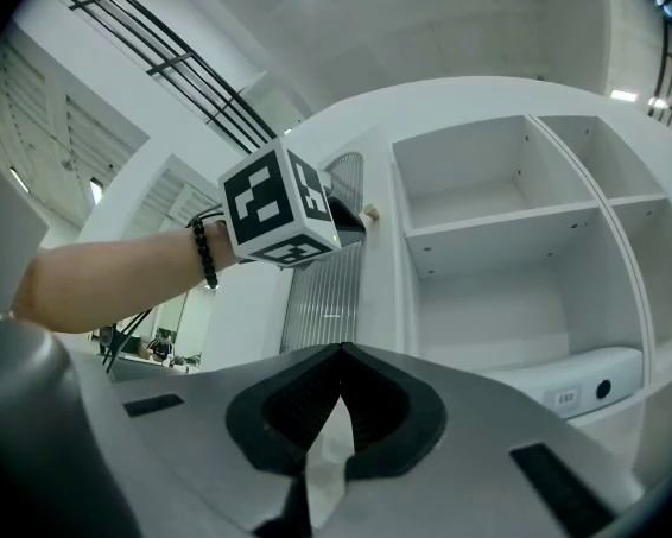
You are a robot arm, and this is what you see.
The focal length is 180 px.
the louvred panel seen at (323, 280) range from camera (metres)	0.346
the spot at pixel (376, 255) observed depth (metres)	0.291
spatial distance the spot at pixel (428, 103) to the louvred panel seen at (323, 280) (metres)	1.299
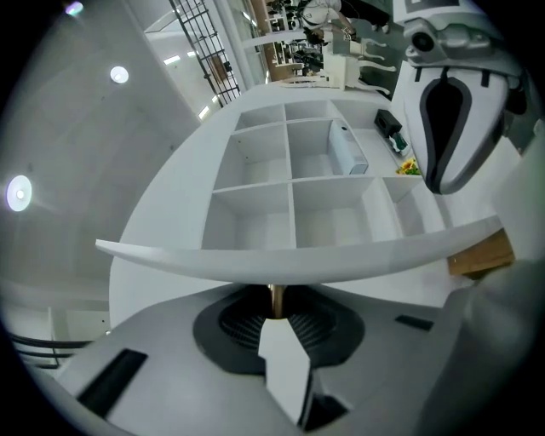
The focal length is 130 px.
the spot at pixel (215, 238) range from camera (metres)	0.483
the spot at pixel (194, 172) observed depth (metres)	0.962
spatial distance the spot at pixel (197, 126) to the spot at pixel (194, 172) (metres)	4.935
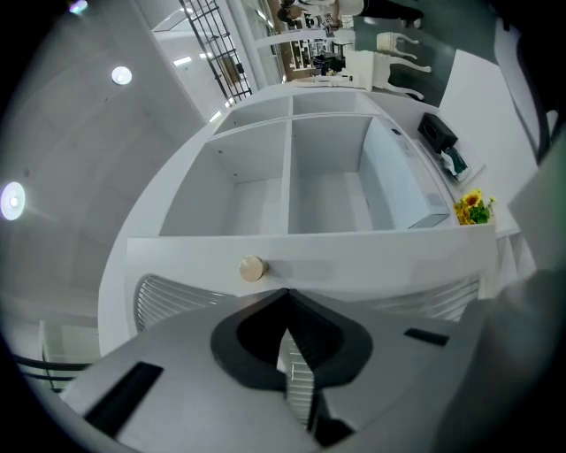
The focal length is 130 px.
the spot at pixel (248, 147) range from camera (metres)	0.437
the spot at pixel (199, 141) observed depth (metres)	1.056
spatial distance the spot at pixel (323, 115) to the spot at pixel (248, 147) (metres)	0.277
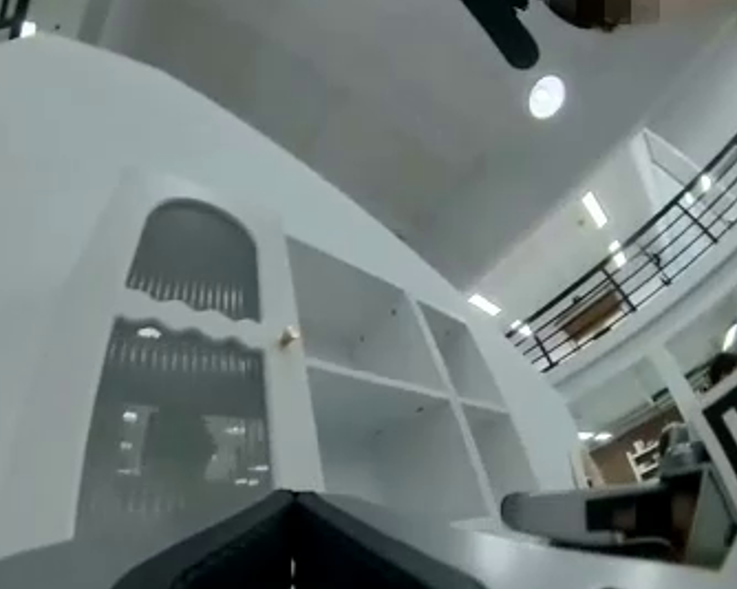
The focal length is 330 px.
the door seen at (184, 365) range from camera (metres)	0.315
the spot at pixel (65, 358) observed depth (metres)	0.223
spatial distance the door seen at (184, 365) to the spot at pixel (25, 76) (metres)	1.633
